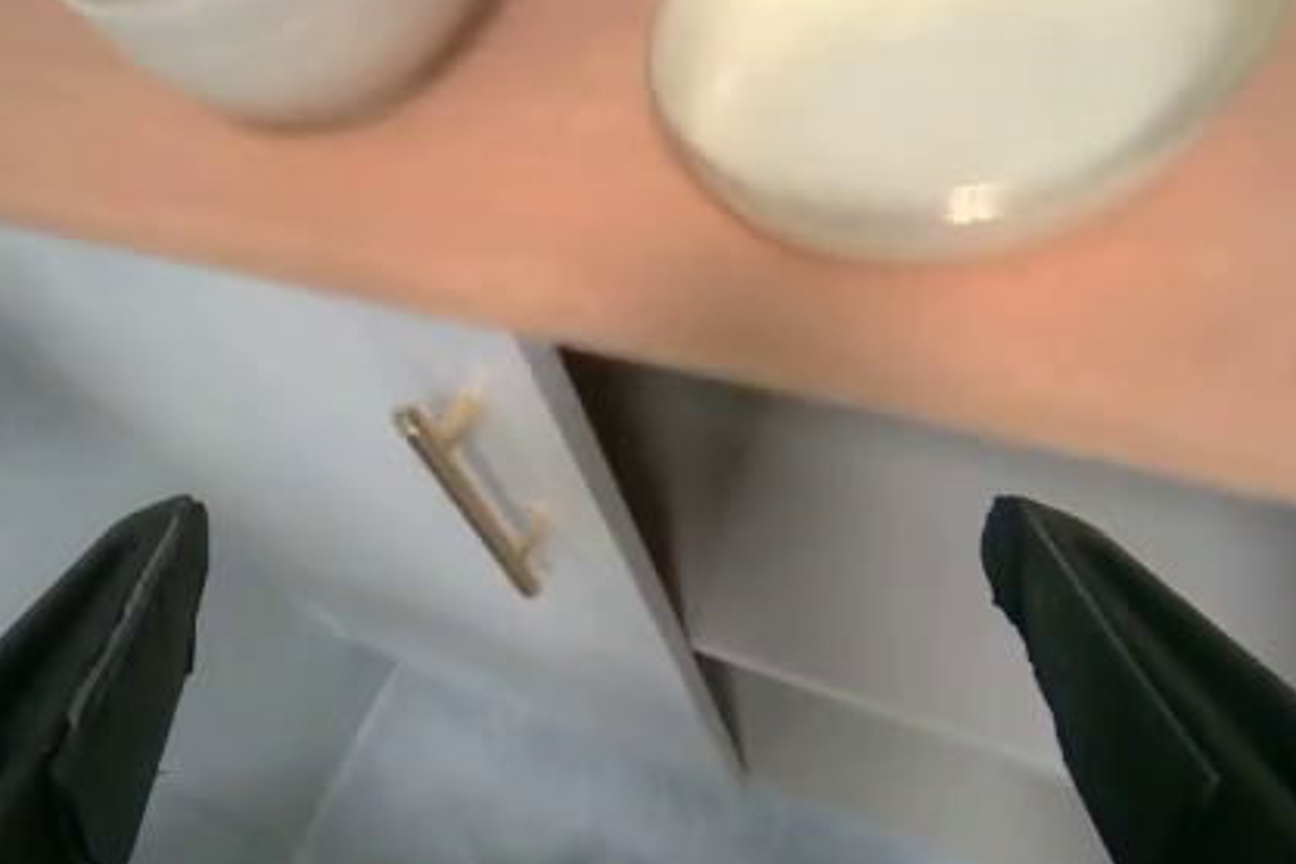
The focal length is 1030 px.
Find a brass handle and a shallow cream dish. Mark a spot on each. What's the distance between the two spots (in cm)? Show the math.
Brass handle: at (480, 514), depth ≈ 42.8 cm
Shallow cream dish: at (952, 107), depth ≈ 25.7 cm
Difference across the image ≈ 16.0 cm
Depth difference = 42.8 − 25.7 = 17.1 cm
Straight-line distance = √(difference across the image² + depth difference²) = √(16.0² + 17.1²) = 23.4 cm
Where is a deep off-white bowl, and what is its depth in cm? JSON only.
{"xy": [284, 41], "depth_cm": 28.2}
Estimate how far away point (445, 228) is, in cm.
28.4
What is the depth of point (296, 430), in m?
0.518
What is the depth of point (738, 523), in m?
0.630
